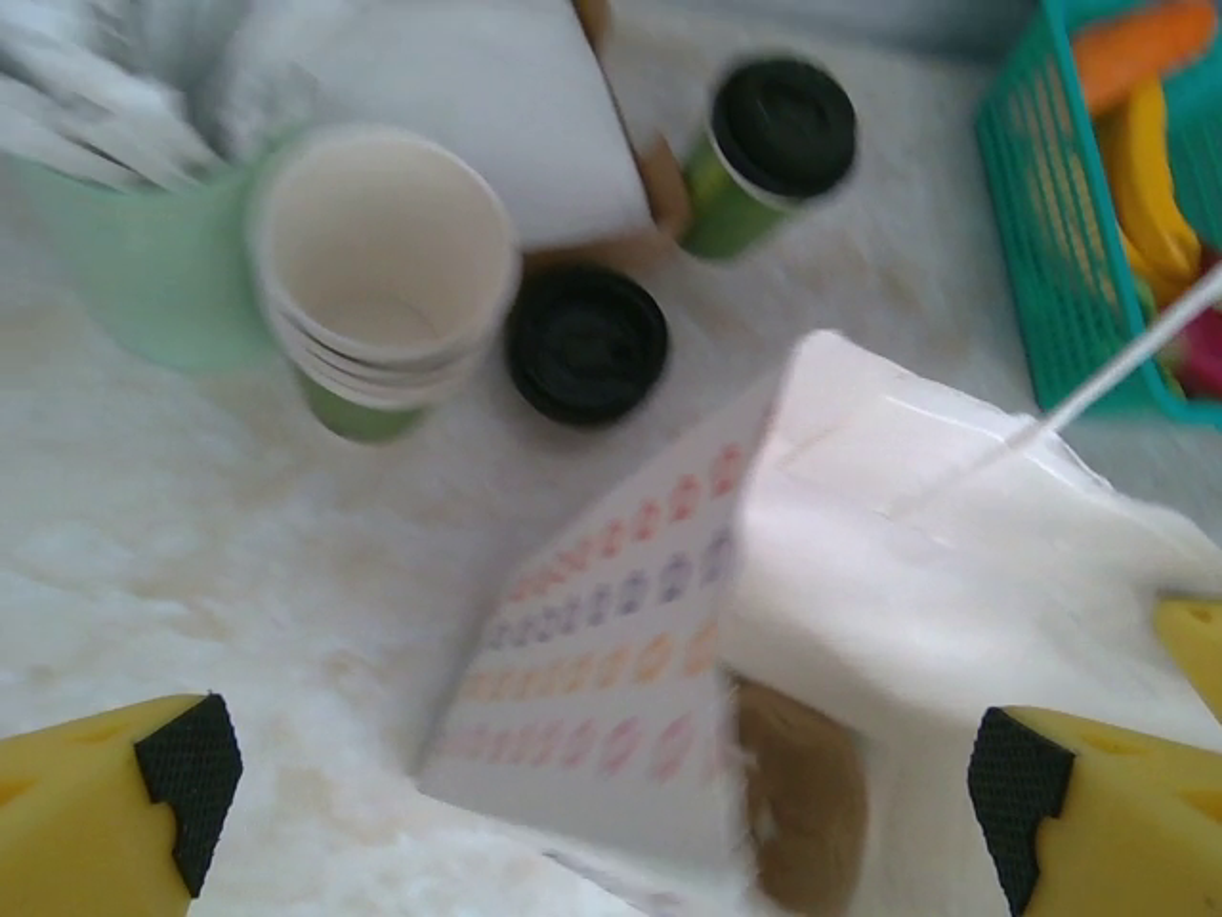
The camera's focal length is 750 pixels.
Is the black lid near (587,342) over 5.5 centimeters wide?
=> Yep.
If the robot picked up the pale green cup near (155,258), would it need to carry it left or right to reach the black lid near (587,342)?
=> right
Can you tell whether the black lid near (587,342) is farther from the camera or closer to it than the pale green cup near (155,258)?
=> farther
